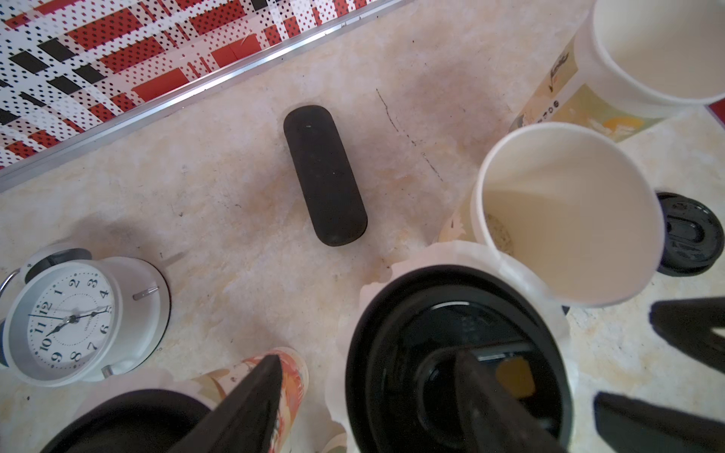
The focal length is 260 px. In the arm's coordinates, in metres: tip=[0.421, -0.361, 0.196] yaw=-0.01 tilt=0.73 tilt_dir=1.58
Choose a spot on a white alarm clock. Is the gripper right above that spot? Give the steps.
White alarm clock: pixel (87, 319)
Spot straight below the gripper: (366, 367)
Offset right in the picture ≈ -0.265 m
Offset up in the picture ≈ 0.005 m
Picture right, in the arm's axes = (cos(yaw), sin(yaw)) = (cos(-0.01), sin(-0.01)) = (1.000, -0.010)
Picture up, in the arm's axes = (-sin(yaw), cos(yaw)) = (0.010, 1.000)
Move = offset right * picture right + offset up * picture up = -0.265 * (1.000, -0.010) + 0.005 * (0.010, 1.000) = (-0.265, 0.008) m
Goal = tip + move = (0.421, -0.361) + (-0.265, 0.008) = (0.156, -0.353) m
Distance to move = sqrt((-0.265)^2 + 0.008^2) = 0.265 m
Lined up (within 0.02 m)? 0.265 >= 0.02, so no
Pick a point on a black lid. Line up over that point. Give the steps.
Black lid: pixel (446, 310)
Spot straight below the gripper: (366, 367)
Offset right in the picture ≈ 0.031 m
Offset up in the picture ≈ 0.019 m
Picture right, in the arm's axes = (cos(yaw), sin(yaw)) = (cos(-0.01), sin(-0.01)) = (1.000, -0.010)
Picture up, in the arm's axes = (-sin(yaw), cos(yaw)) = (0.010, 1.000)
Move = offset right * picture right + offset up * picture up = 0.031 * (1.000, -0.010) + 0.019 * (0.010, 1.000) = (0.031, 0.019) m
Goal = tip + move = (0.421, -0.361) + (0.031, 0.019) = (0.452, -0.342) m
Distance to move = sqrt(0.031^2 + 0.019^2) = 0.036 m
Lined up before the move (within 0.02 m)? 0.036 >= 0.02, so no
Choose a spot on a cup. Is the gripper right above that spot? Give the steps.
Cup: pixel (668, 59)
Spot straight below the gripper: (366, 367)
Offset right in the picture ≈ 0.206 m
Offset up in the picture ≈ 0.170 m
Picture right, in the arm's axes = (cos(yaw), sin(yaw)) = (cos(-0.01), sin(-0.01)) = (1.000, -0.010)
Picture up, in the arm's axes = (-sin(yaw), cos(yaw)) = (0.010, 1.000)
Move = offset right * picture right + offset up * picture up = 0.206 * (1.000, -0.010) + 0.170 * (0.010, 1.000) = (0.208, 0.168) m
Goal = tip + move = (0.421, -0.361) + (0.208, 0.168) = (0.629, -0.193) m
Distance to move = sqrt(0.208^2 + 0.168^2) = 0.267 m
Lined up (within 0.02 m)? 0.267 >= 0.02, so no
